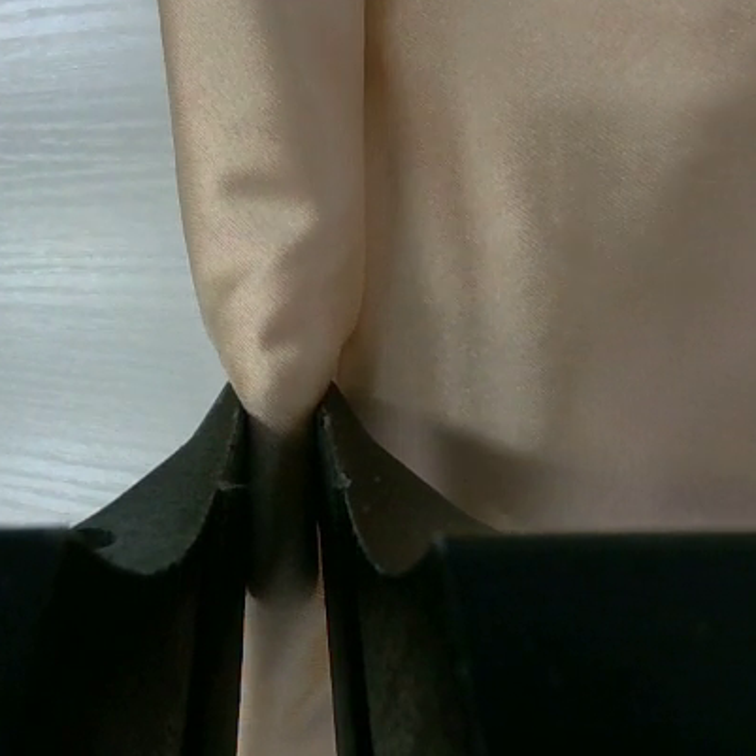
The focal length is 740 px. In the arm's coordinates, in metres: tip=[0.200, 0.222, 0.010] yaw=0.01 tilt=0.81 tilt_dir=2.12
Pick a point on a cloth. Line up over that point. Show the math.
Cloth: at (536, 123)
Where the gripper would land: (300, 397)
Offset right in the picture ≈ 0.046 m
Offset up in the picture ≈ 0.055 m
Picture right, in the arm's axes = (cos(yaw), sin(yaw)) = (cos(0.01), sin(0.01)) = (1.000, 0.010)
Picture up, in the arm's axes = (-sin(yaw), cos(yaw)) = (-0.010, 1.000)
Move = offset right × picture right + offset up × picture up = 0.046 × (1.000, 0.010) + 0.055 × (-0.010, 1.000) = (0.045, 0.055) m
New position = tip + move = (0.200, 0.222) + (0.045, 0.055) = (0.245, 0.277) m
Distance to move = √(0.045² + 0.055²) = 0.071 m
Already lined up (within 0.02 m)? 0.071 ≥ 0.02, so no
